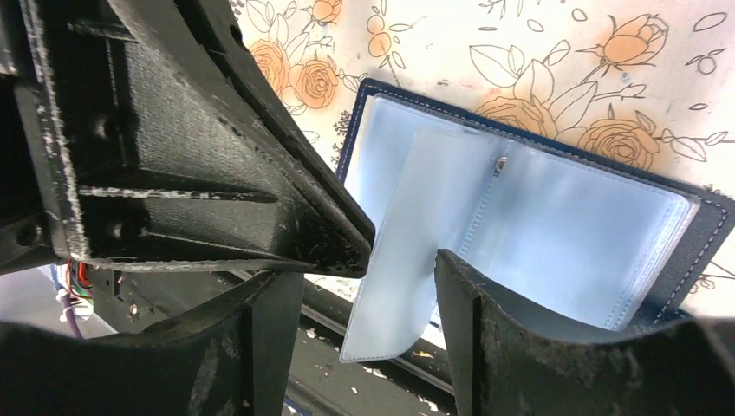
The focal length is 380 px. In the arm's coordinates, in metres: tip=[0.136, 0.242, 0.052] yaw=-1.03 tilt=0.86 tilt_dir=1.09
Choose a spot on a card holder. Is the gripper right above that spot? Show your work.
Card holder: pixel (693, 227)
Spot straight below the gripper: (418, 234)
Offset right in the picture ≈ 0.107 m
Offset up in the picture ≈ 0.015 m
Picture right, in the arm's axes = (cos(yaw), sin(yaw)) = (cos(-1.03), sin(-1.03)) = (0.515, -0.857)
Picture up, in the arm's axes = (-sin(yaw), cos(yaw)) = (0.857, 0.515)
Move = offset right * picture right + offset up * picture up = 0.107 * (0.515, -0.857) + 0.015 * (0.857, 0.515) = (0.068, -0.084) m
Target = tip + move = (0.136, 0.242) + (0.068, -0.084) = (0.204, 0.158) m
Length of the move = sqrt(0.068^2 + (-0.084)^2) = 0.108 m
Lined up (within 0.02 m)? 0.108 >= 0.02, so no
